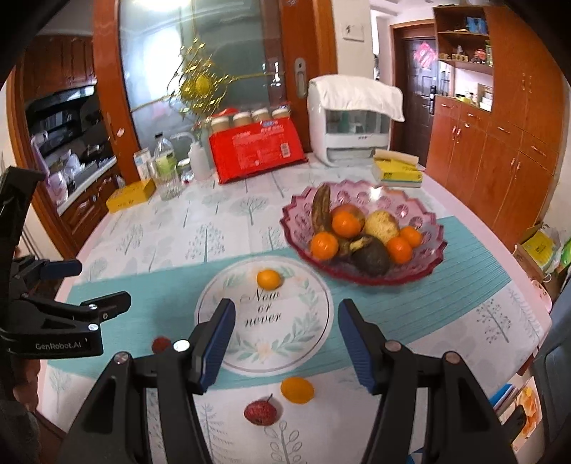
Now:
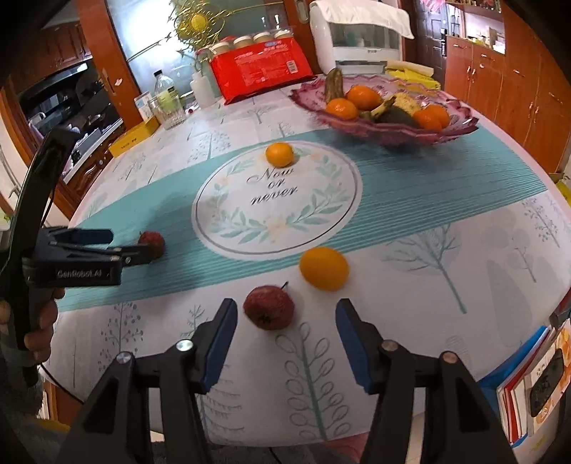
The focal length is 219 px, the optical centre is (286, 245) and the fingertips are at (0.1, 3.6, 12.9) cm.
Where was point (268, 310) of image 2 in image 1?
[260, 418]
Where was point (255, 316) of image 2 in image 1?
[251, 419]
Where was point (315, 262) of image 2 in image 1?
[291, 386]
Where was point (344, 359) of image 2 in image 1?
[309, 444]
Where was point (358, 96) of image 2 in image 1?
[341, 227]
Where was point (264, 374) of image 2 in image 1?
[256, 448]
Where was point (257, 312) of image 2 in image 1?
[253, 418]
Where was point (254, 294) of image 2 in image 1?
[251, 408]
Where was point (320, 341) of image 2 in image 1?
[293, 432]
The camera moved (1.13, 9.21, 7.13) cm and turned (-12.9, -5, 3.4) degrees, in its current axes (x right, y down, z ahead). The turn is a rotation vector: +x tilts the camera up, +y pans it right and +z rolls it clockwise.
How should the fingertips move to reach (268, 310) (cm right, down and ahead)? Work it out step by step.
In image 1: (260, 418)
Lens distortion: too large to triangulate
Depth by eye: about 13.4 cm
Right of the camera = (x - centre x) * depth / focal length = (268 - 286) * 13.4 / 219 = -1.1 cm
Down from the camera = (y - centre y) * depth / focal length = (310 - 245) * 13.4 / 219 = 4.0 cm
Offset = (right, down, depth) - fingertips = (-1.1, 4.0, 13.4) - (0.1, 3.6, 12.9) = (-1.2, 0.4, 0.5) cm
Is that point where the fingertips would close? yes
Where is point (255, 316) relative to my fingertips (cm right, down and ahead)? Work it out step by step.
In image 1: (251, 419)
Lens distortion: too large to triangulate
Depth by eye: about 13.7 cm
Right of the camera: about -2.0 cm
Down from the camera: about 4.7 cm
Offset = (right, down, depth) - fingertips = (-2.0, 4.7, 13.7) - (0.1, 3.6, 12.9) = (-2.1, 1.1, 0.8) cm
Is that point where the fingertips would close? maybe
